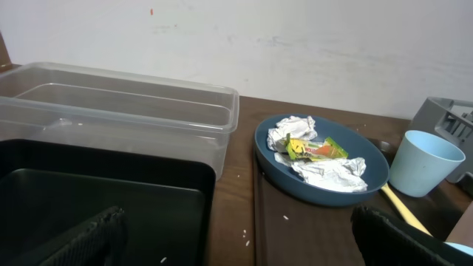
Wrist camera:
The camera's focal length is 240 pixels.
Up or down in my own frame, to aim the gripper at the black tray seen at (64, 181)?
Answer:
It's down.
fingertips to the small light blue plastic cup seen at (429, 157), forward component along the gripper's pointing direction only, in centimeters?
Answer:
21 centimeters or so.
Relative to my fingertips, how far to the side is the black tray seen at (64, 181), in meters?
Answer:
Roughly 0.22 meters to the left.
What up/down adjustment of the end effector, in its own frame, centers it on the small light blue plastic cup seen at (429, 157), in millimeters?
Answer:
Shift 102 millimeters down.
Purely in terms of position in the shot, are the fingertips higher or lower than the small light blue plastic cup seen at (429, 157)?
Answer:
In the shot, the fingertips appear lower than the small light blue plastic cup seen at (429, 157).
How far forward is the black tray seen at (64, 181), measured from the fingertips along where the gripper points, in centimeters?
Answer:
Estimated 17 centimeters.
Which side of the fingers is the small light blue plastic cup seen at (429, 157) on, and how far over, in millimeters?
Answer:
That's 264 millimeters to the right.
